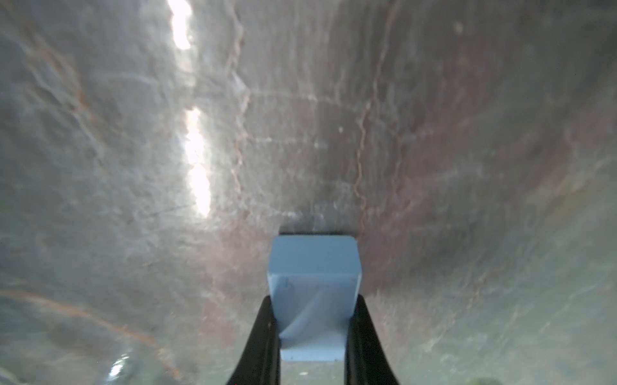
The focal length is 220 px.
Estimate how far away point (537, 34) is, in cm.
4.5
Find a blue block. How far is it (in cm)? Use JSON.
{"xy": [313, 266], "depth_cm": 6.8}
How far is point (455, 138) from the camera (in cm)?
5.8
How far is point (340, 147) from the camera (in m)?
0.059
